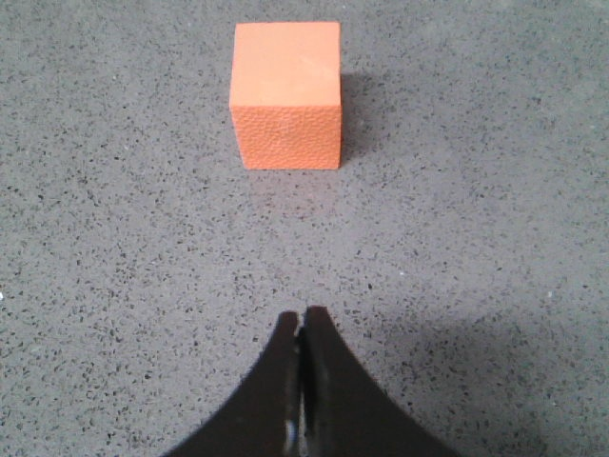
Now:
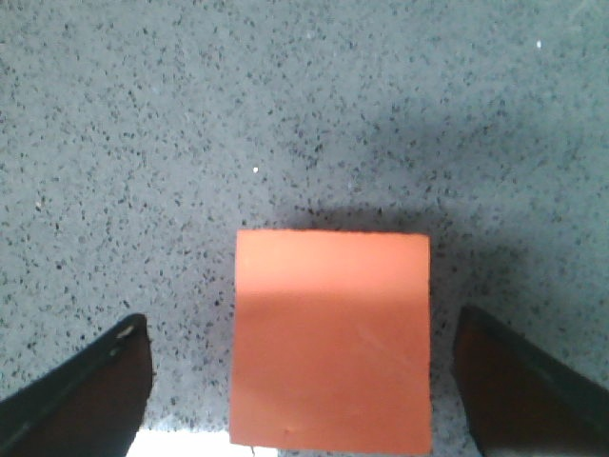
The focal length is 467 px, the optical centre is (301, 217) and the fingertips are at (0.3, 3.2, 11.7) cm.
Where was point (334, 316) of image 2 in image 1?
[287, 53]
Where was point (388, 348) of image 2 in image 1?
[316, 64]
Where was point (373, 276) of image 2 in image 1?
[308, 38]
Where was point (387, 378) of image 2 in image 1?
[316, 76]
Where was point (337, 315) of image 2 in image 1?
[289, 53]
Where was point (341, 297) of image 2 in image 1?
[291, 46]
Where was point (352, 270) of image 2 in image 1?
[297, 36]
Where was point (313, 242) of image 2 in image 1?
[276, 26]
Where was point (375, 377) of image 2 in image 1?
[309, 76]
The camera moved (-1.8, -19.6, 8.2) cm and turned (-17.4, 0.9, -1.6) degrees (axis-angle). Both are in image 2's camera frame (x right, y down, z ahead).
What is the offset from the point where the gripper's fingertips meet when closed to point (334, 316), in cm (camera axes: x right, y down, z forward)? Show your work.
In image 1: (287, 53)
Lens distortion: small
Corrected for the turn = (287, 53) rotated by (17.4, -0.9, 1.6) degrees = (284, -132)
Parallax in y = -132 − 316 = -448 px
Pixels from centre = -132 − 217 = -349 px
Depth = (focal length × move down − pixels from centre × move ahead) / parallax = (467 × (-19.6) − (-349) × 8.2) / (-448) = (-9153.2 − (-2861.8)) / (-448) = -6291.4 / (-448) = 14.0 cm
Right of the camera = (x − centre x) × depth / focal length = (334 − 301) × 14.0 / 467 = 1.0 cm
Down from the camera = (y − centre y) × depth / focal length = (316 − 217) × 14.0 / 467 = 3.0 cm
Offset = (right, down, depth) − fingertips = (1.0, 3.0, 14.0) − (0.3, 3.2, 11.7) = (0.7, -0.2, 2.3) cm
Between the fingers? no
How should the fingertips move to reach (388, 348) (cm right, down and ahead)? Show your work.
In image 1: (316, 64)
Lens distortion: small
Corrected for the turn = (316, 64) rotated by (17.4, -0.9, 1.6) degrees = (318, -116)
Parallax in y = -116 − 348 = -464 px
Pixels from centre = -116 − 217 = -333 px
Depth = (focal length × move down − pixels from centre × move ahead) / parallax = (467 × (-19.6) − (-333) × 8.2) / (-464) = (-9153.2 − (-2730.6)) / (-464) = -6422.6 / (-464) = 13.8 cm
Right of the camera = (x − centre x) × depth / focal length = (388 − 301) × 13.8 / 467 = 2.6 cm
Down from the camera = (y − centre y) × depth / focal length = (348 − 217) × 13.8 / 467 = 3.9 cm
Offset = (right, down, depth) − fingertips = (2.6, 3.9, 13.8) − (0.3, 3.2, 11.7) = (2.3, 0.7, 2.1) cm
Between the fingers? no
